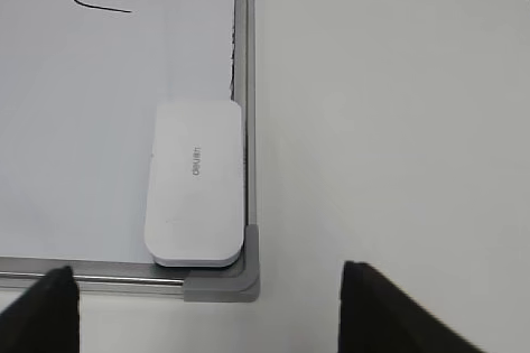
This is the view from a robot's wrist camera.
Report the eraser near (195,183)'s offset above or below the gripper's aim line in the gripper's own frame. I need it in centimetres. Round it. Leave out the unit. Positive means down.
7
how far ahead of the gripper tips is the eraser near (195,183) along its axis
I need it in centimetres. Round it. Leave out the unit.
22
